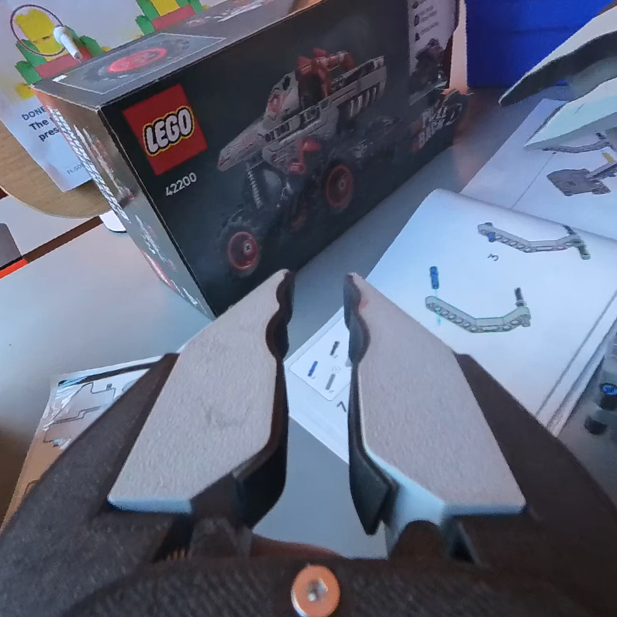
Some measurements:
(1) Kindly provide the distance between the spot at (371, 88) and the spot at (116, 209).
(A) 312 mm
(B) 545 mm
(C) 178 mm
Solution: C
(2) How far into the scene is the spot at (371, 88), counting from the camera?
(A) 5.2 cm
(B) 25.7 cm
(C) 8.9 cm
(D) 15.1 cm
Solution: B
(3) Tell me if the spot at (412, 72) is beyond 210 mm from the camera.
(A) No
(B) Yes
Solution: B
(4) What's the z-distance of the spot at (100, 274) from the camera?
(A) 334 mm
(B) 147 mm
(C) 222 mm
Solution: A
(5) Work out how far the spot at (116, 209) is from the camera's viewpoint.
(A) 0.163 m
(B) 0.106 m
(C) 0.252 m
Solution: C
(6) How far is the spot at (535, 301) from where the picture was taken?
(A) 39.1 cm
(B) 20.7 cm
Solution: B
